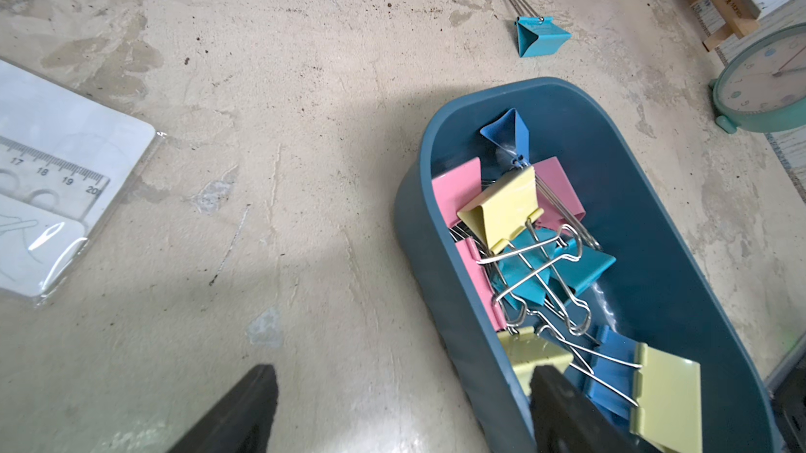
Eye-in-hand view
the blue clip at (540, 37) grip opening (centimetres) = 3.6
